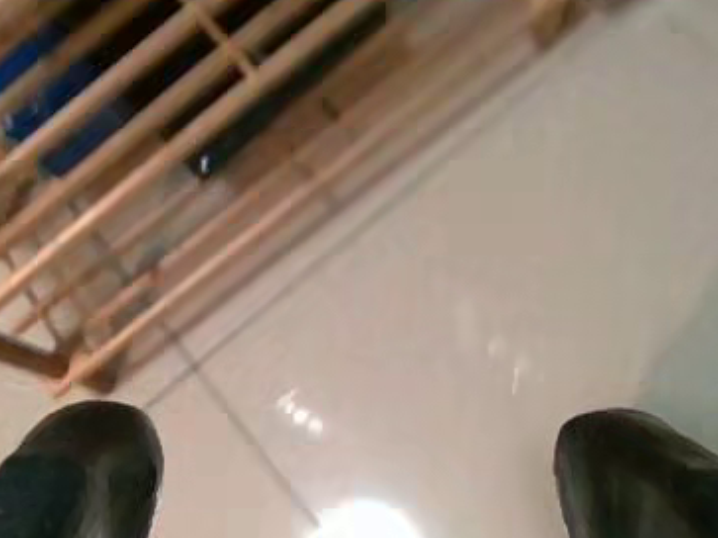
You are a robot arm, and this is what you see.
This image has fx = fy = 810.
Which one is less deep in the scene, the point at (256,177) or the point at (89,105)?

point at (89,105)

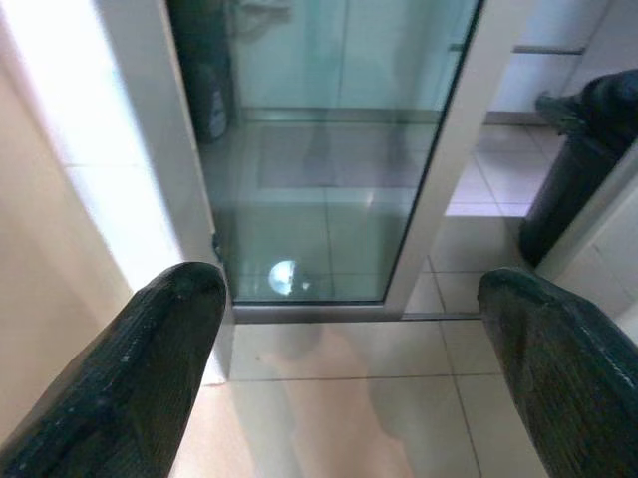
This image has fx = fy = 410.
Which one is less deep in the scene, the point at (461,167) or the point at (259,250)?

point at (461,167)

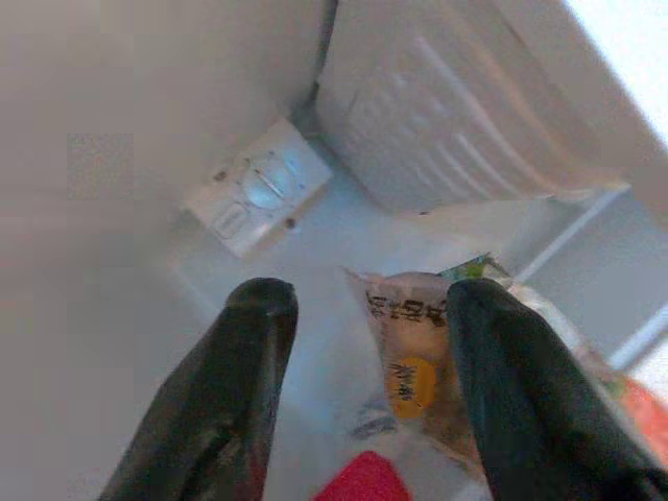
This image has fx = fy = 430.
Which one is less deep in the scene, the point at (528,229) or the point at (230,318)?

point at (230,318)

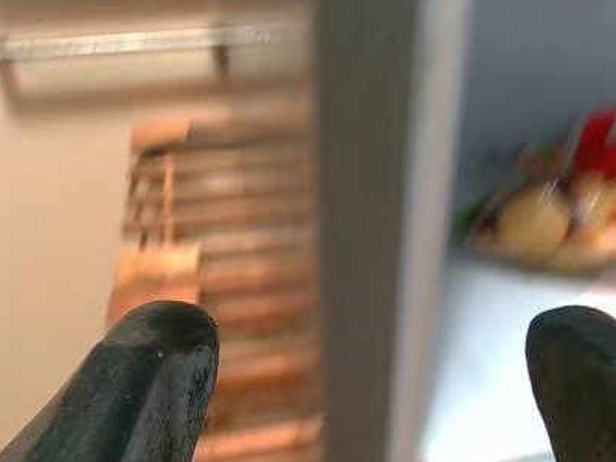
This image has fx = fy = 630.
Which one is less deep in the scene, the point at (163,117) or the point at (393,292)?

point at (393,292)

